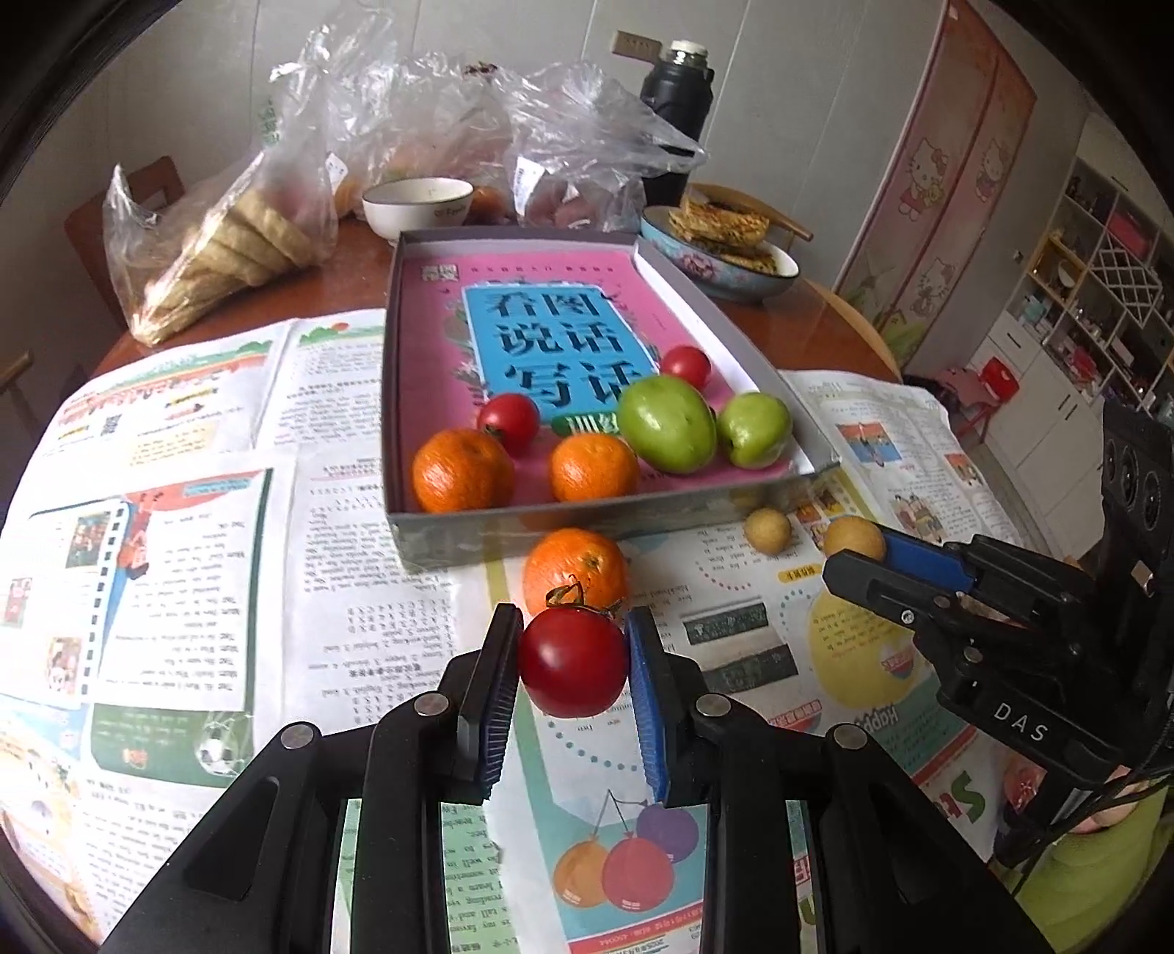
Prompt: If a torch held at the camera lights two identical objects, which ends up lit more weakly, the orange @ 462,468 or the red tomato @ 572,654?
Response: the orange

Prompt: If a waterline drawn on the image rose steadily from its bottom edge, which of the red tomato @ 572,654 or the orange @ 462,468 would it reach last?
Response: the orange

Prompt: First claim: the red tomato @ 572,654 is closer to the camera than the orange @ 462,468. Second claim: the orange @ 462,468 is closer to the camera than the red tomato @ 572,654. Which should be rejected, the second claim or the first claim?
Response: the second claim

